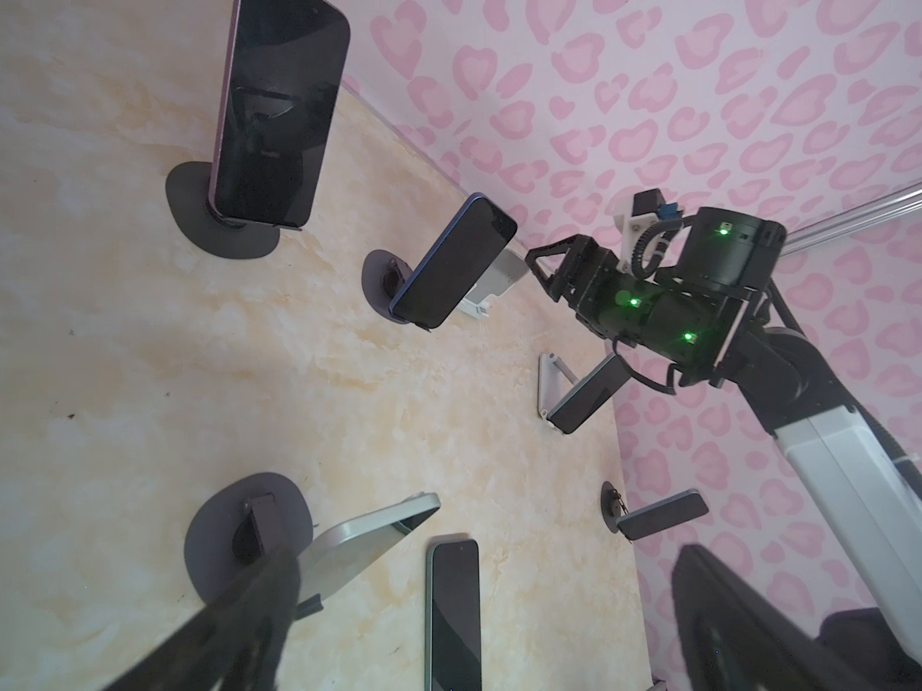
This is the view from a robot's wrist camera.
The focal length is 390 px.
**Question:** What direction should the gripper shift laterally to get closer to the dark stand at column 232, row 240?
**Answer:** Left.

**Question:** From the dark stand at column 232, row 240, in which camera directions and by how much does the phone at column 478, row 234 lie? Left/right, up/down, forward/back please. Give it in cm.
**Answer:** 20.8 centimetres to the right; 1.9 centimetres up; 5.1 centimetres forward.

